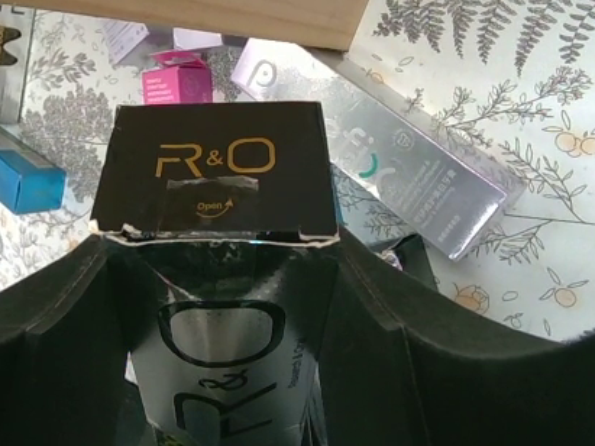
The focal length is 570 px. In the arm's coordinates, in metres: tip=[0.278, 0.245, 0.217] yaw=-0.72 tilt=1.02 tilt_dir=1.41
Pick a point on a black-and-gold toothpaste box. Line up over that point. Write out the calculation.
Black-and-gold toothpaste box: at (214, 210)
Spot straight below the gripper: (448, 175)
Gap right in the image: about 0.025 m, after correcting for the viewing angle (in raw pixels, the point is left of the landing spot)
Gap up in the image: about 0.010 m, after correcting for the viewing angle (in raw pixels, the point is below the landing spot)
Image right, in the arm's axes = (cos(yaw), sin(yaw)) = (cos(-0.72), sin(-0.72)) = (0.752, -0.659)
Image up, in the arm's axes = (-sin(yaw), cos(yaw)) = (0.659, 0.752)
Move = gap right * image right + gap up * image up = 0.025 * (0.752, -0.659) + 0.010 * (0.659, 0.752) = (0.025, -0.009) m
Goal = tip + move = (0.278, 0.245) + (0.025, -0.009) = (0.303, 0.236) m
Length of the move = sqrt(0.025^2 + (-0.009)^2) = 0.027 m
Lined up before the move (within 0.02 m)? 0.027 >= 0.02, so no
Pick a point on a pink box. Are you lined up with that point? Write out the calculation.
Pink box: at (181, 80)
Spot straight below the gripper: (448, 175)
Gap right in the image: about -0.184 m
Gap up in the image: about 0.052 m
Image right, in the arm's axes = (cos(yaw), sin(yaw)) = (cos(-0.72), sin(-0.72)) = (0.752, -0.659)
Image up, in the arm's axes = (-sin(yaw), cos(yaw)) = (0.659, 0.752)
Move = gap right * image right + gap up * image up = -0.184 * (0.752, -0.659) + 0.052 * (0.659, 0.752) = (-0.104, 0.160) m
Goal = tip + move = (0.278, 0.245) + (-0.104, 0.160) = (0.174, 0.405) m
Length of the move = sqrt((-0.104)^2 + 0.160^2) = 0.191 m
Lined up (within 0.02 m)? 0.191 >= 0.02, so no
